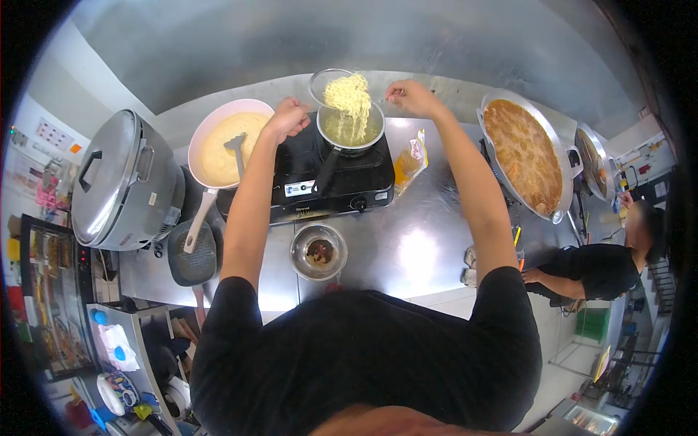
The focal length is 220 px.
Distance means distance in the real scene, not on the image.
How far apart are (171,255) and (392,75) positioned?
124.3 centimetres

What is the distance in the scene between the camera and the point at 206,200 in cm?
53.1

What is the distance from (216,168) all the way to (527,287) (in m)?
1.542

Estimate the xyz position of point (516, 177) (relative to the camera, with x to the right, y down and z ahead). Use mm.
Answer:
(559, -144, 544)

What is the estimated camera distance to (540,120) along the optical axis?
0.588 metres

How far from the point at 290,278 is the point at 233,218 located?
41.3 centimetres

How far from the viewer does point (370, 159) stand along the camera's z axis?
0.665 metres

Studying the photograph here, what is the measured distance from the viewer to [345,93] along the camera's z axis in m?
0.494

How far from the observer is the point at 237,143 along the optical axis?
613mm

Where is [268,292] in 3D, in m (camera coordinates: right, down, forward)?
(-0.250, 0.238, 0.705)

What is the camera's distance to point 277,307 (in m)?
0.696

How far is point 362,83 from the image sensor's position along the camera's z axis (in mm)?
504

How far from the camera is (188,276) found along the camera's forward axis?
2.296 feet

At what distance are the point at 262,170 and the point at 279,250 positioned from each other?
1.345 feet

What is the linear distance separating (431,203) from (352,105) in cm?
51.3

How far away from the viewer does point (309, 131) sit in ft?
2.273

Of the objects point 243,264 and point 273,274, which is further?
point 273,274

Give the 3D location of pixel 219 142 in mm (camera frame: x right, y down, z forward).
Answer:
(-396, -257, 613)

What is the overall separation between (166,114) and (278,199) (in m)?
0.958
